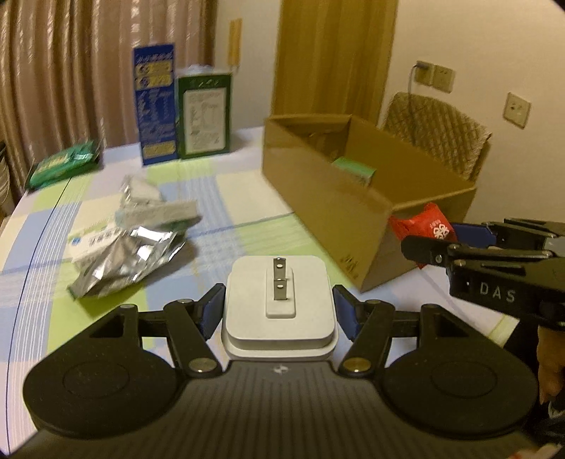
Estimate the distance between the camera and the spot at [344, 344].
Answer: 25.5 centimeters.
Tell which is farther away: the spot at [250, 325] or the spot at [141, 135].
Answer: The spot at [141, 135].
How far away does the spot at [272, 287] sit from the point where this was shot?
Answer: 13.3 centimeters.
distance camera the spot at [374, 108]
Answer: 97.0 centimeters.
What's the camera depth reading for the spot at [381, 316]?
Answer: 8.6 centimeters.
Say the depth of the spot at [339, 228].
Answer: 32.7 centimeters.
How far is the spot at [374, 108] away from the spot at [339, 228]?
Answer: 86.6 centimeters.
